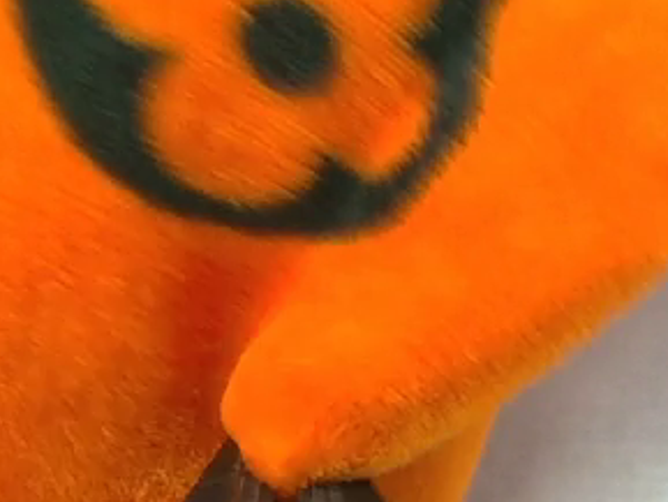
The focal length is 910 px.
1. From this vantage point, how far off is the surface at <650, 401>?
8.7 inches
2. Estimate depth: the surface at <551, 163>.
5.2 inches
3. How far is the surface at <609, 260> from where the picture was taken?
5.1 inches
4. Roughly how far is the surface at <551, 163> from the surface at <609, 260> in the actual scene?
0.6 inches
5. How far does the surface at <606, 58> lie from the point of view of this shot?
5.2 inches
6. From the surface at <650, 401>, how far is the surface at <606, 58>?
4.6 inches
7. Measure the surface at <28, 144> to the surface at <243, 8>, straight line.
1.6 inches
